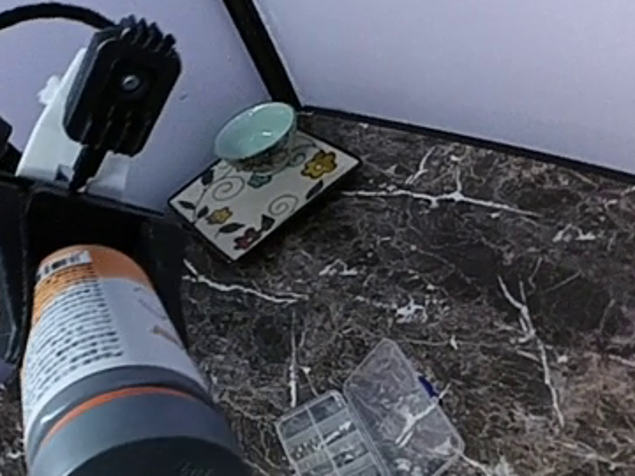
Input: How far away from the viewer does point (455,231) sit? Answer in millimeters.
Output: 631 millimeters
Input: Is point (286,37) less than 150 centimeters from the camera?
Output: yes
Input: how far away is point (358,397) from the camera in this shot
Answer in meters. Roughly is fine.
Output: 0.52 meters
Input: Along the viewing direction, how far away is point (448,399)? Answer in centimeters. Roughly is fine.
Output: 50 centimeters
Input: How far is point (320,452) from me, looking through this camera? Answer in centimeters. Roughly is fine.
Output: 48 centimeters
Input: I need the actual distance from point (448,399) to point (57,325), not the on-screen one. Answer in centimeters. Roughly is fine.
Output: 41 centimeters
